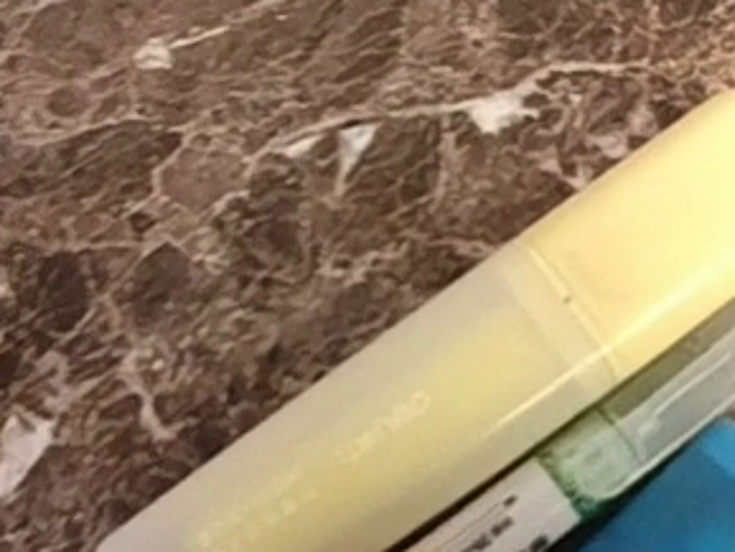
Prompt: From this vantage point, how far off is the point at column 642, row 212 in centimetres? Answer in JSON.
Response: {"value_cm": 10.9}

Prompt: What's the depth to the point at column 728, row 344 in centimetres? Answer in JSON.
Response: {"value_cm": 10.7}

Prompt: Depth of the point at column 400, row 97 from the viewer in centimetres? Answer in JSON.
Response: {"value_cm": 13.7}

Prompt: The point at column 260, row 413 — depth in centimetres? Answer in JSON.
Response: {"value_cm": 12.8}

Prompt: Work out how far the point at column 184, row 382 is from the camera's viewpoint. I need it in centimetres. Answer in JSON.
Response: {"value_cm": 13.1}

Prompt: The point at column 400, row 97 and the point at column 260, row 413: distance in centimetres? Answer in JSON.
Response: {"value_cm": 5.4}

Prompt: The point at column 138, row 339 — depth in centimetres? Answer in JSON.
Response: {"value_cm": 13.4}

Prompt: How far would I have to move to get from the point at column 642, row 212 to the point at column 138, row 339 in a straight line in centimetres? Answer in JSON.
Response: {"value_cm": 7.8}

